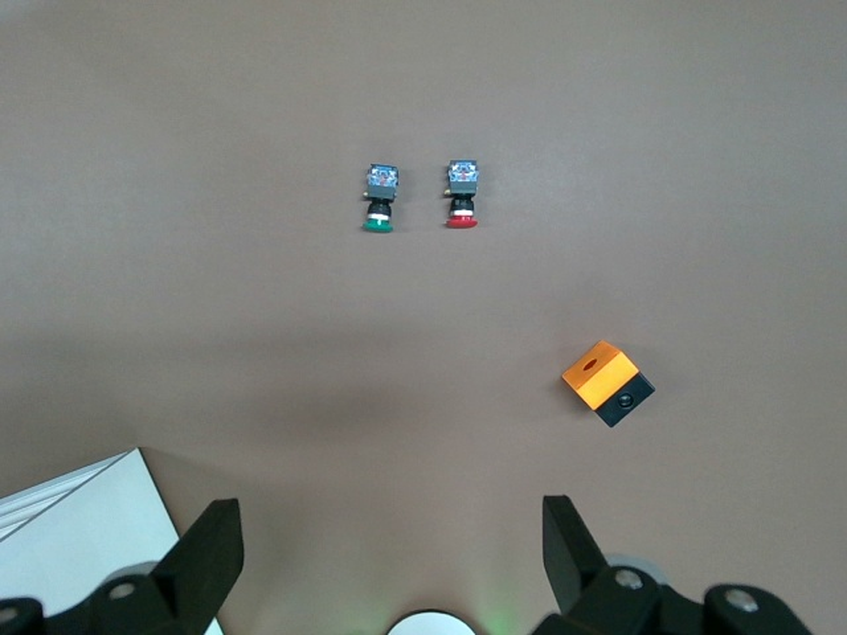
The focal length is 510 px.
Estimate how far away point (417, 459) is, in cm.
70.6
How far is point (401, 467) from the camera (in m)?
0.708
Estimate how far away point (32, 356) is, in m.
0.692
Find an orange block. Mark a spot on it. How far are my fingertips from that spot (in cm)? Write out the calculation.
Where the fingertips would meet: at (392, 505), depth ~ 16.4 cm
Orange block: at (604, 369), depth ~ 60.5 cm
Ahead = object depth - fingertip depth = 60.5 - 16.4 = 44.1 cm
Right of the fingertips ~ 22.1 cm
Down from the fingertips ~ 0.0 cm
Total distance = sqrt(ahead**2 + right**2 + down**2) = sqrt(44.1**2 + 22.1**2 + 0.0**2) = 49.3 cm
